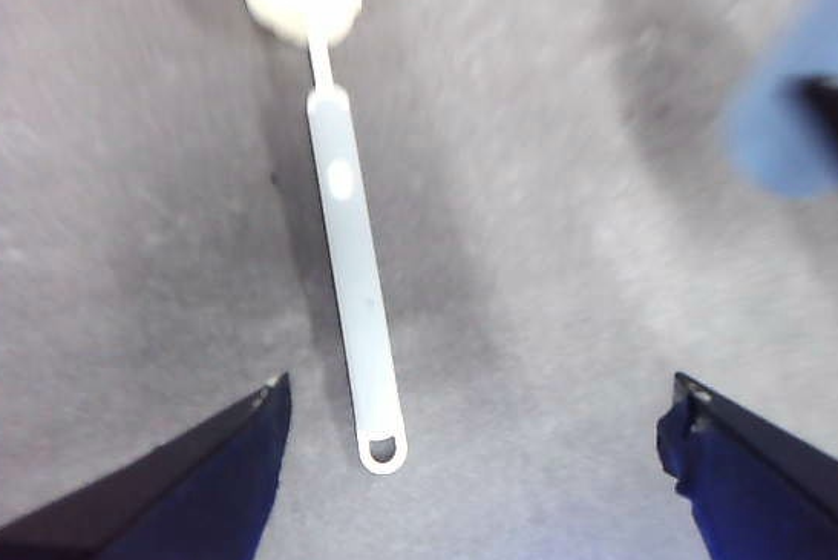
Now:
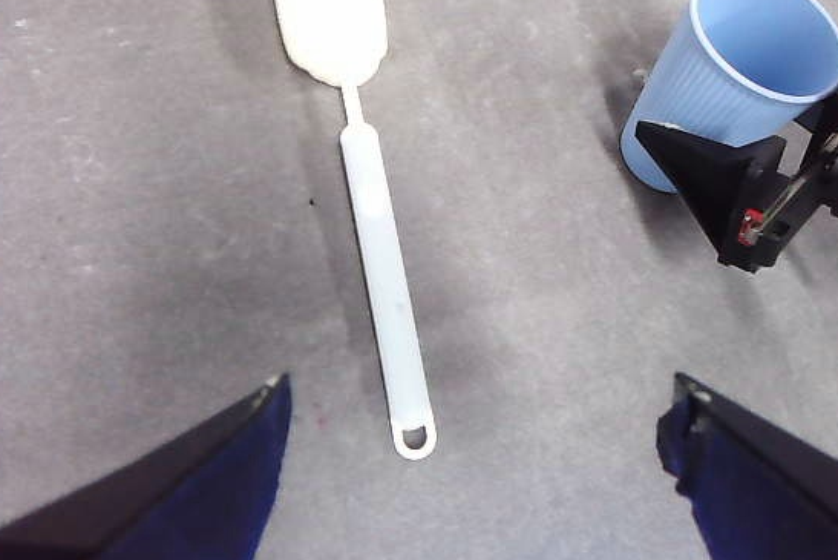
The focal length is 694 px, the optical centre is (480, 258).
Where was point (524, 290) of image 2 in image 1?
[510, 283]
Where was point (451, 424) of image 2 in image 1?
[424, 433]
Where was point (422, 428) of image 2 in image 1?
[391, 439]
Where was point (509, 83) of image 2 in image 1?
[501, 45]
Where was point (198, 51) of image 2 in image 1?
out of view
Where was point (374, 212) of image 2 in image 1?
[344, 193]
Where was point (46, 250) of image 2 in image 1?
out of view
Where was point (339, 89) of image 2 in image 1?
[306, 49]
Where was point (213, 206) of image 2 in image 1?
[160, 182]
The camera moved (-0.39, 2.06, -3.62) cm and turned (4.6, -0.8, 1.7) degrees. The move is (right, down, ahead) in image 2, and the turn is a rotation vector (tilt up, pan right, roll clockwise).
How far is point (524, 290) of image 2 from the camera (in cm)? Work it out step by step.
Match in image 1: (510, 283)
Lens distortion: small
Corrected for the turn = (510, 283) rotated by (-4.6, 0.8, -1.7) degrees = (521, 338)
Parallax in y = 338 − 290 = 48 px
Pixels from centre = 338 − 258 = 80 px
Depth = (focal length × move down − pixels from centre × move ahead) / parallax = (694 × 2.06 − 80 × (-3.62)) / 48 = (1429.64 − (-289.6)) / 48 = 1719.24 / 48 = 35.8 cm
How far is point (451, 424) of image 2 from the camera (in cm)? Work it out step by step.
Match in image 1: (424, 433)
Lens distortion: small
Corrected for the turn = (424, 433) rotated by (-4.6, 0.8, -1.7) degrees = (439, 495)
Parallax in y = 495 − 424 = 71 px
Pixels from centre = 495 − 258 = 237 px
Depth = (focal length × move down − pixels from centre × move ahead) / parallax = (694 × 2.06 − 237 × (-3.62)) / 71 = (1429.64 − (-857.94)) / 71 = 2287.58 / 71 = 32.2 cm
